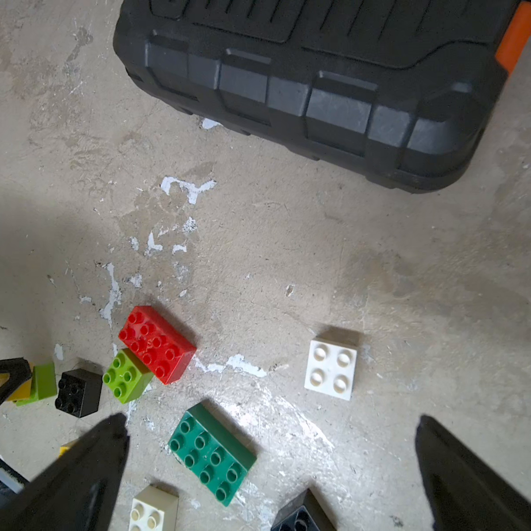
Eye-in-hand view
[request] The long dark green brick at pixel x=209, y=450 — real length, in millimetres?
[reply] 63 millimeters
